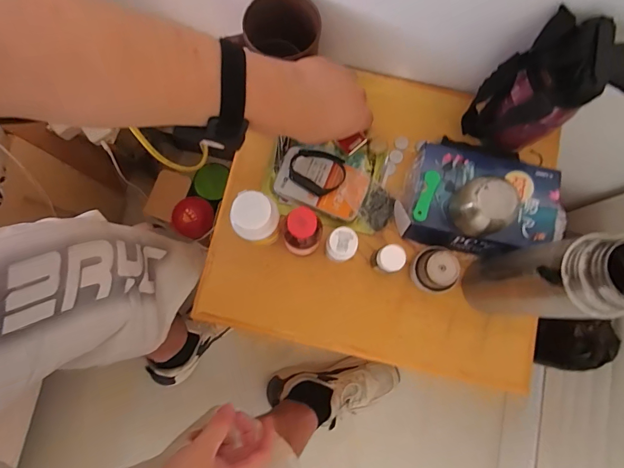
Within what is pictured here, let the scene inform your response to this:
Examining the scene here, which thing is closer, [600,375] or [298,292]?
[298,292]

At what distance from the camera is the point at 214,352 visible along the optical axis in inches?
38.45

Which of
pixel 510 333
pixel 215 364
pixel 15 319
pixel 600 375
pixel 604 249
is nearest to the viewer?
pixel 604 249

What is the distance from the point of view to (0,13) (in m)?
0.235

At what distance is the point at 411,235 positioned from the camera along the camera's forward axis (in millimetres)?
481

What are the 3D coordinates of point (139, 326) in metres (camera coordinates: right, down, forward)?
(-0.268, 0.144, 0.608)

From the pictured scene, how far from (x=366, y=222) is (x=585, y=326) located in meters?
0.496

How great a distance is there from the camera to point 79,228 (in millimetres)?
467

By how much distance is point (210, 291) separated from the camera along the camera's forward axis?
473mm

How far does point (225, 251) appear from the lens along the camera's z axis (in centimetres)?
48.1

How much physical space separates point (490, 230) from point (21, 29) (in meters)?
0.426

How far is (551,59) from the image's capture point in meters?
0.374

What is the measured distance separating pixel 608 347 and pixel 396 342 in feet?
1.488

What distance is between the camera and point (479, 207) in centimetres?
40.8

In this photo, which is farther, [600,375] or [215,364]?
[215,364]

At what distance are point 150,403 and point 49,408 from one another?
0.208m

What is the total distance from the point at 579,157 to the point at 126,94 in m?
0.740

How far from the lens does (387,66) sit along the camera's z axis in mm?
510

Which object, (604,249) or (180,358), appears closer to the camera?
(604,249)

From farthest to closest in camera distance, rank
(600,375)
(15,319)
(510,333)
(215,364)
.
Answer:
(215,364) → (600,375) → (510,333) → (15,319)

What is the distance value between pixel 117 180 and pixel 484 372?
2.901 feet

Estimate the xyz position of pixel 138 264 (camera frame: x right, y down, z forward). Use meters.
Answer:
(-0.226, 0.040, 0.511)

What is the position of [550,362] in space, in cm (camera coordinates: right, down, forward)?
(41.8, 22.4, 68.6)
